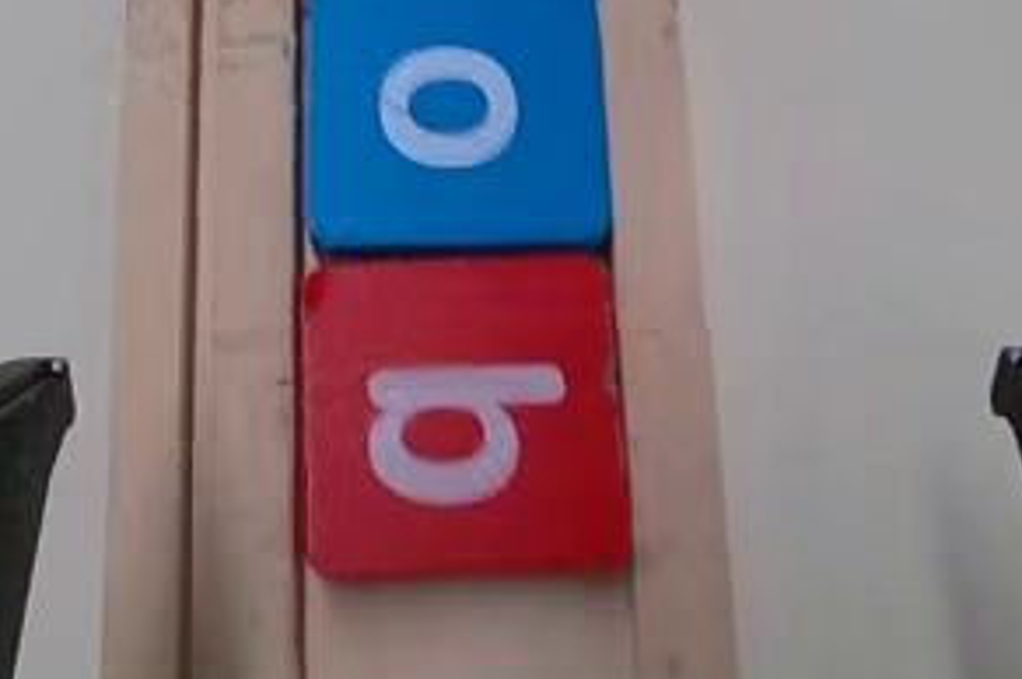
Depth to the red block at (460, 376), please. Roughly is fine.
14 centimetres
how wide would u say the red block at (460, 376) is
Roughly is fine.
3 centimetres
